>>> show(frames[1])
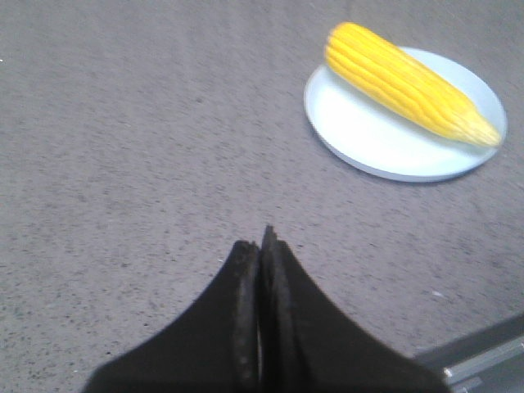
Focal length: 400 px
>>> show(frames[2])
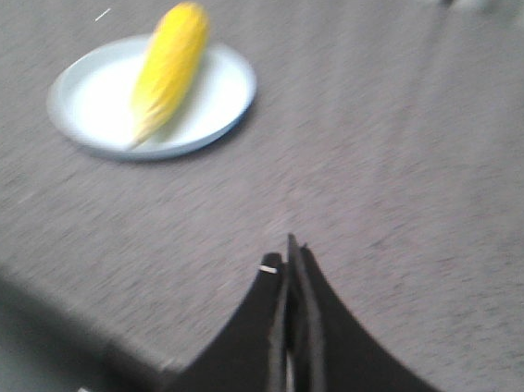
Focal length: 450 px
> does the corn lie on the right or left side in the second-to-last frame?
right
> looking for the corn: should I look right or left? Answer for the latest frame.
left
